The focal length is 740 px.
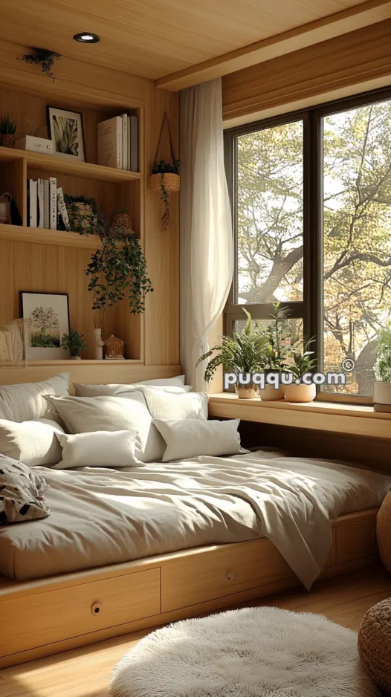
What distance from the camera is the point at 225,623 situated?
280 cm

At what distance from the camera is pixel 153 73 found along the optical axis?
4.64 meters

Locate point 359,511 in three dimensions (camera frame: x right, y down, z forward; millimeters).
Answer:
(793, 790, 3586)

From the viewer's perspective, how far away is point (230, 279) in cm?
463

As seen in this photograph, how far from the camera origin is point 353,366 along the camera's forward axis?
421 centimetres

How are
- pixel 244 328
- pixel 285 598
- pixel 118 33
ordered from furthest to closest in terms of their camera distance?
pixel 244 328
pixel 118 33
pixel 285 598

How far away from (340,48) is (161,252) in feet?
5.36

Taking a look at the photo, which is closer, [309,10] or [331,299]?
[309,10]

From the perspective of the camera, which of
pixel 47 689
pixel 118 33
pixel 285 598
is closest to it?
pixel 47 689

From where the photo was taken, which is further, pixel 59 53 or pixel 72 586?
pixel 59 53

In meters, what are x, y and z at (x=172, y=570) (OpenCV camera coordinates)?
(-0.09, 0.86, 2.87)

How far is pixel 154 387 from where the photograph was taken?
14.3 ft

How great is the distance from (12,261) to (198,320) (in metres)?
1.21

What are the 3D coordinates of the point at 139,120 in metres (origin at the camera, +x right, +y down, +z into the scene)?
(-0.36, -1.45, 4.72)

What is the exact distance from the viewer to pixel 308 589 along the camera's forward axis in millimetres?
3213

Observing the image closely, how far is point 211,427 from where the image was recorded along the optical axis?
162 inches

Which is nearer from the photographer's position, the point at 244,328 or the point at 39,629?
the point at 39,629

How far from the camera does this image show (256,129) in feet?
15.5

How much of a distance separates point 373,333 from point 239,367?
836 millimetres

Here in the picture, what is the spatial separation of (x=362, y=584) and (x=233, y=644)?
0.99 metres

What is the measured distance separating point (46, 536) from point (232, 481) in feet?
3.64

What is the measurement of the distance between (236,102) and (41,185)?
51.3 inches

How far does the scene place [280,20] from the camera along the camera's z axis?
380 cm
